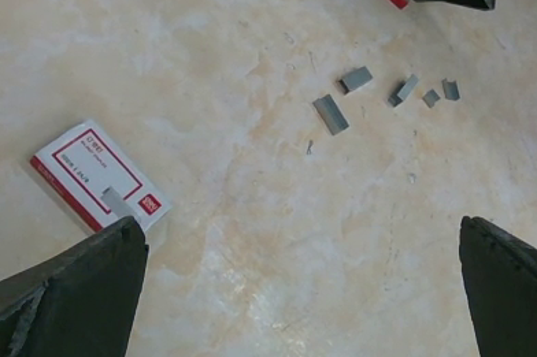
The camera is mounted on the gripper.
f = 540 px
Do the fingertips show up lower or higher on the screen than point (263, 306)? The fingertips are higher in the photo.
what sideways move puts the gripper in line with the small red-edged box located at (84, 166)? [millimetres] Looks like 117 mm left.
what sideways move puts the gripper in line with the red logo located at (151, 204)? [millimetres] Looks like 84 mm left.
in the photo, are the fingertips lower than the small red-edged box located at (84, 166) Yes.
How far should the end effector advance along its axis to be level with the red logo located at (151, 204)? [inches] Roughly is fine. 4 in from the fingertips.
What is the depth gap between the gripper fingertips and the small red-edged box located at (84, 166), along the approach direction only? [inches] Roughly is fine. 4 in or so.
